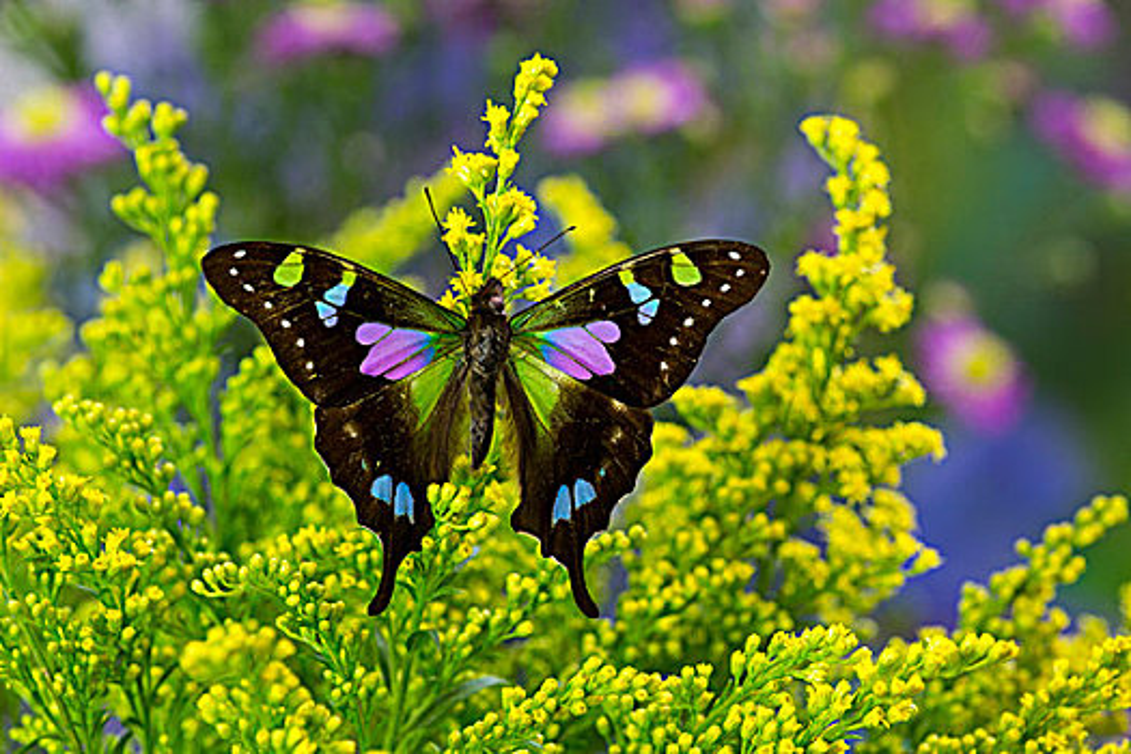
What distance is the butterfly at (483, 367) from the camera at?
251 millimeters
